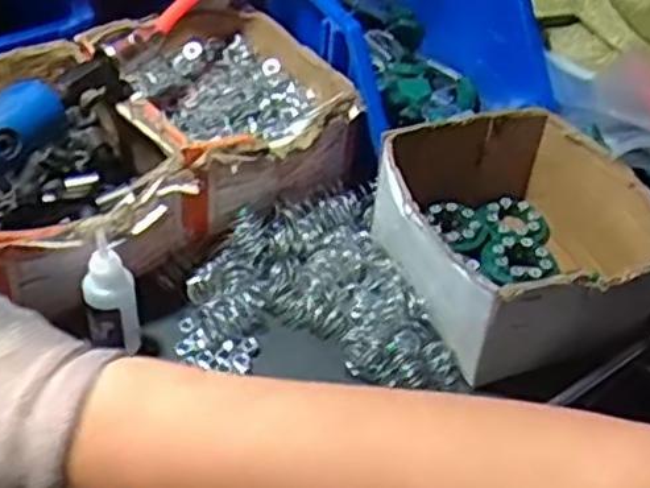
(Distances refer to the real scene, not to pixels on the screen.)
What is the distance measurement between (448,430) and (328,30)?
307 mm

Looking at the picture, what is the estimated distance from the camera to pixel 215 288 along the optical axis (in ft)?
1.540

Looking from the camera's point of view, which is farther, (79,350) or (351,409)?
(79,350)

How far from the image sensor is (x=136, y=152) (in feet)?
1.709

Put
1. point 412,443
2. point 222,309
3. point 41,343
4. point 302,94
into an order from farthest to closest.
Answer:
1. point 302,94
2. point 222,309
3. point 41,343
4. point 412,443

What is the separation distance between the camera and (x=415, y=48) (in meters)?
0.646

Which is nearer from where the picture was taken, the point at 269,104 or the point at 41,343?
the point at 41,343

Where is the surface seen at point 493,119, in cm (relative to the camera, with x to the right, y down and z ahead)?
(10.3, -7.6, 50.1)

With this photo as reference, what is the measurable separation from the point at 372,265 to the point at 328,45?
0.145 m

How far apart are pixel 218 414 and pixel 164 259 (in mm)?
211

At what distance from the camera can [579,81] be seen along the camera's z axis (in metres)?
0.515

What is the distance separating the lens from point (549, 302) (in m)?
0.409

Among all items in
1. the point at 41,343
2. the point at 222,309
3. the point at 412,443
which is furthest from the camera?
the point at 222,309

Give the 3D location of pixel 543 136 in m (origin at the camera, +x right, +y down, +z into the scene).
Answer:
(0.137, -0.067, 0.513)

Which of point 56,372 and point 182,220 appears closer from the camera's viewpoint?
point 56,372

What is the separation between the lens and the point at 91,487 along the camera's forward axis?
28.3 cm

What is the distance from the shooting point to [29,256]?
415 mm

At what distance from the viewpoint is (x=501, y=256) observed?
0.493 m

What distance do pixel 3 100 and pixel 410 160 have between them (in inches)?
9.10

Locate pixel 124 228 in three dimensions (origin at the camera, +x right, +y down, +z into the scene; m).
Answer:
(-0.105, -0.008, 0.438)

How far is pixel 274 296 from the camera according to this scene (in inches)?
18.85

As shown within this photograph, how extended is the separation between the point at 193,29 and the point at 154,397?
35.9 centimetres

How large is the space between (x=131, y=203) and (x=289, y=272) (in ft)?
0.332
